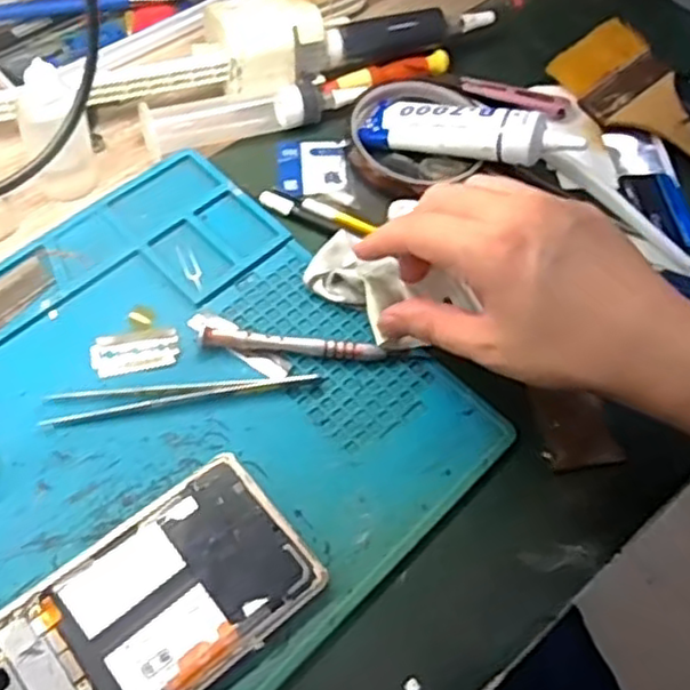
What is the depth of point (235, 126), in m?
0.46
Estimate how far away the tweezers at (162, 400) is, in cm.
38.1
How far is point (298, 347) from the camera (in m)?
0.39
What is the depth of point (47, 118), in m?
0.41
